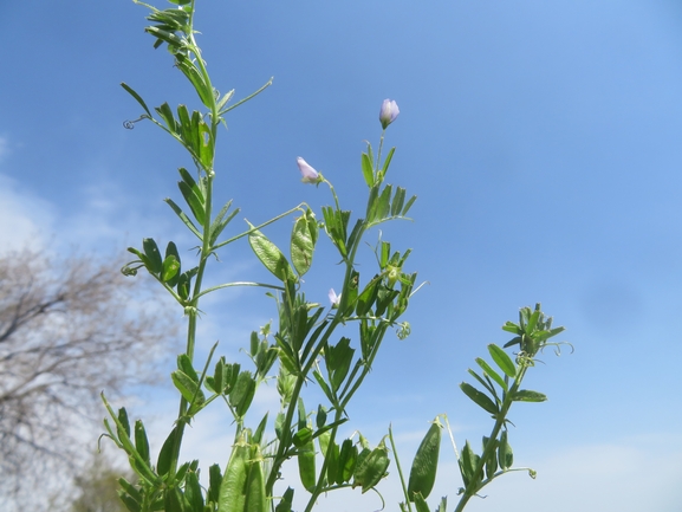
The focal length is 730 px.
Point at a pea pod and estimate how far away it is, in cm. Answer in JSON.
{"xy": [426, 462], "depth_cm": 23.3}
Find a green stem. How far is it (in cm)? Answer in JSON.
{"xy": [259, 226], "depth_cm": 23.2}
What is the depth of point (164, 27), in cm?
24.5
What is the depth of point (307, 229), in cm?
22.8
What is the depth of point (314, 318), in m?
0.221
